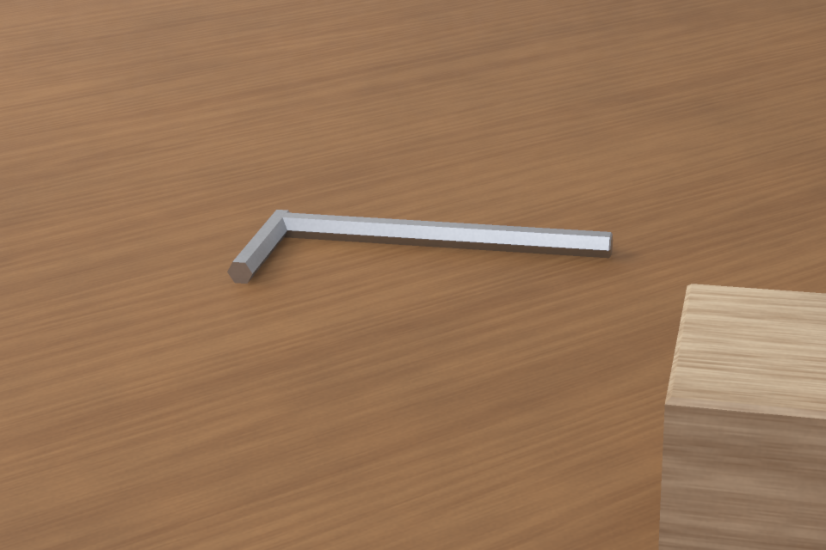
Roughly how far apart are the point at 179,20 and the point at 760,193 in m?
0.275

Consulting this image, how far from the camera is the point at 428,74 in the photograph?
0.489 meters

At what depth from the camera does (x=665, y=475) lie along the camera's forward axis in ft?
0.745

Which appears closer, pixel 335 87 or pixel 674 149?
pixel 674 149

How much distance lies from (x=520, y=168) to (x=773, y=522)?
0.633ft

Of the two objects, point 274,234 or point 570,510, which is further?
point 274,234

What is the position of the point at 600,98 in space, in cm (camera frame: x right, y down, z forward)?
(6.0, -5.7, 45.9)

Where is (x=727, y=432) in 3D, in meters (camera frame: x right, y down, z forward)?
(0.049, 0.024, 0.221)

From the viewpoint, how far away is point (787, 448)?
0.219 m

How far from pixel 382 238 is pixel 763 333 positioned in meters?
0.136

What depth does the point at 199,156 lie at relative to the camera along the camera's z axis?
0.422 m

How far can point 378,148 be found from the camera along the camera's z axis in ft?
1.390

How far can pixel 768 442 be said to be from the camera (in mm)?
220

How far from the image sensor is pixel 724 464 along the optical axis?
0.733ft

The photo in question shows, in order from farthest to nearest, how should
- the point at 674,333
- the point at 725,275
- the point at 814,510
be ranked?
the point at 725,275 → the point at 674,333 → the point at 814,510

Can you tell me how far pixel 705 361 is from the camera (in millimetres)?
232

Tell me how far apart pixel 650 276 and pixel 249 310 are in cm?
9.4
